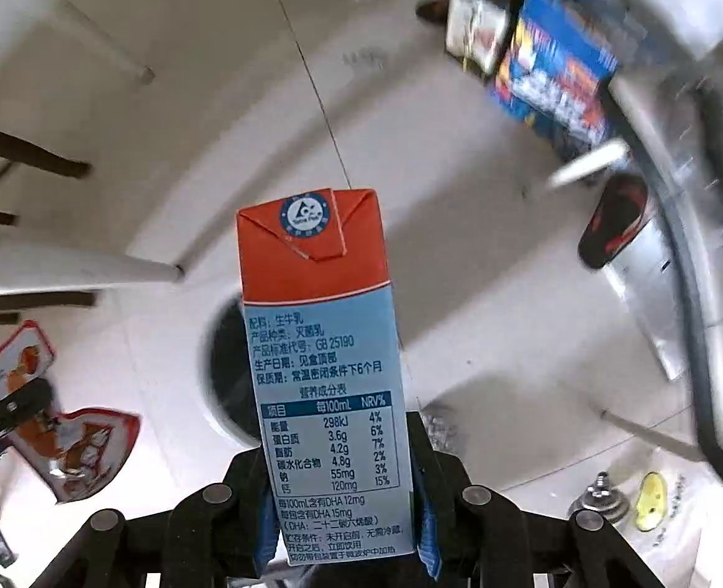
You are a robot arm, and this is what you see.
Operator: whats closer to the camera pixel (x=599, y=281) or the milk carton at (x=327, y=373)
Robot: The milk carton at (x=327, y=373)
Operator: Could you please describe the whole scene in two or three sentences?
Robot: A carton printed with Chinese text and a nutrition table is in the middle of the view, in front of a pale tiled floor. Around it are several furniture legs, a shiny packet on the left, a flip-flop on the right and some colourful packages at the top right. A dark round shape with a pale rim is partly hidden behind the carton.
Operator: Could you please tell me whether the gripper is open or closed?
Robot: The gripper is closed on an object.
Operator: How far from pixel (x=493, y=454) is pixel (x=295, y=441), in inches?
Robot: 28.1 inches
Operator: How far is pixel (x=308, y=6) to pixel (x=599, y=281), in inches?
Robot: 35.2 inches
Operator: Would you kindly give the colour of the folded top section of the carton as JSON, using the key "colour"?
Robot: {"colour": "orange-red"}
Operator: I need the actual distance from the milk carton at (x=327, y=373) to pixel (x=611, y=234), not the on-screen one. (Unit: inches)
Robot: 29.9 inches
